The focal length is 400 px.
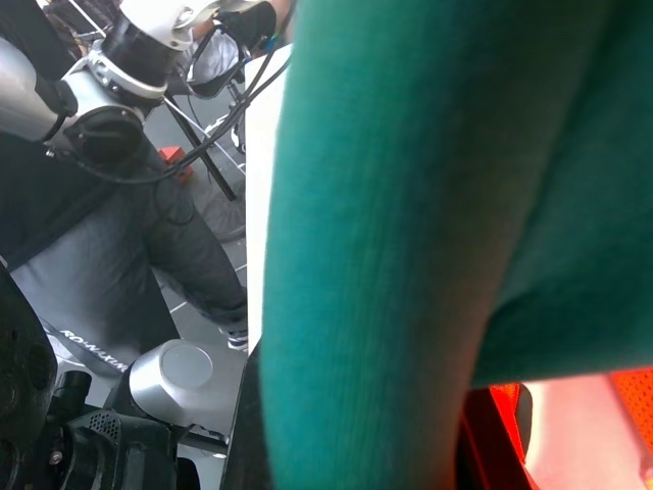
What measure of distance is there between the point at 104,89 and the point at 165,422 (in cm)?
30.1

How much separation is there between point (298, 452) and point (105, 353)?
68.5 centimetres

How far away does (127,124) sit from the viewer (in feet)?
1.083

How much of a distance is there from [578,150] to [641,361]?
39 millimetres

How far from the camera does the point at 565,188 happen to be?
0.206 ft

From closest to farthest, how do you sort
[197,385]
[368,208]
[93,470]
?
[368,208], [93,470], [197,385]

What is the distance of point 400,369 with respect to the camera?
0.176 feet

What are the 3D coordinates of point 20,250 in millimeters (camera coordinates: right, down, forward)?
(-391, 8, 515)

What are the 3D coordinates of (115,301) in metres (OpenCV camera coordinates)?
(-0.309, 0.086, 0.600)

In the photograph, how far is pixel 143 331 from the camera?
65.6 cm

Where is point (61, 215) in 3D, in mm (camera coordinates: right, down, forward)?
(-342, -38, 522)

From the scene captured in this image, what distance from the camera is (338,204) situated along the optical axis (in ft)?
0.174

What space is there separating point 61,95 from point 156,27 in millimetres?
90

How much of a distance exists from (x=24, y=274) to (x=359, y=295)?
634 mm

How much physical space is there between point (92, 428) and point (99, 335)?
33.7 centimetres

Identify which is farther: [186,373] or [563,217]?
[186,373]

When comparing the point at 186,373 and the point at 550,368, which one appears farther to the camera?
the point at 186,373

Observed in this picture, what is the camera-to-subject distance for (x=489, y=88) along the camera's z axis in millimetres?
51

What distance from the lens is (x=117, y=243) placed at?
59.1cm

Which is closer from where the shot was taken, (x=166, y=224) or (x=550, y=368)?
(x=550, y=368)

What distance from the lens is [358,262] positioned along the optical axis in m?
0.052

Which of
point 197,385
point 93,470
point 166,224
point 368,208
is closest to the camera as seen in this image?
point 368,208

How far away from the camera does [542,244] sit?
0.064m
